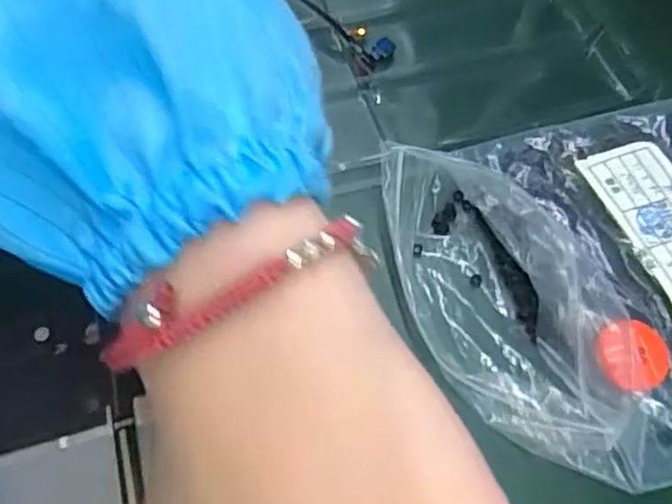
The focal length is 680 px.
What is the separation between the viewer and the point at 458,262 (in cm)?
28.1

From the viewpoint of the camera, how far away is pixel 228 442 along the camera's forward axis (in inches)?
5.03

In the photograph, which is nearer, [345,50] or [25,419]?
[25,419]

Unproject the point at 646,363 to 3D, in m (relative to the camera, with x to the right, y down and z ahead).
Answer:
(0.112, 0.038, 0.260)

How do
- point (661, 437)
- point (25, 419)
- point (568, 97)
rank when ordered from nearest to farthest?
point (25, 419)
point (661, 437)
point (568, 97)

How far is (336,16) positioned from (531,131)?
110 mm

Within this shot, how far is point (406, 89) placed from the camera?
316 millimetres

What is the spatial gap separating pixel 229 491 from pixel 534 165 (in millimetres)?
217

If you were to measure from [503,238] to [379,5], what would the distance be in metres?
0.14

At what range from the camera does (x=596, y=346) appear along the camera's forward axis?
0.26 meters

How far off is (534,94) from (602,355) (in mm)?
123

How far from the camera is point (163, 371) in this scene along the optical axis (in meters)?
0.13

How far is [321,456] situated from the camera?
0.12 metres

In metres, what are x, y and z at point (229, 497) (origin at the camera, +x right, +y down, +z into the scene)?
(-0.019, 0.043, 0.131)

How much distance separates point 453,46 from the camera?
1.072ft

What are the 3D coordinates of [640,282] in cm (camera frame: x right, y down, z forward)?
(11.4, 0.9, 26.6)

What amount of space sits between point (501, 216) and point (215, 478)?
181mm

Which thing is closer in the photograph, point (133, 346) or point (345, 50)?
point (133, 346)

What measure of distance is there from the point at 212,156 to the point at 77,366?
0.14 m

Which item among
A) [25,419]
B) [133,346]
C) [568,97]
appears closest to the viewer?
[133,346]

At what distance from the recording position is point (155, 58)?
11.6cm

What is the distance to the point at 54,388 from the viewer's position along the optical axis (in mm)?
227

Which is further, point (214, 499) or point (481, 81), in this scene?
point (481, 81)
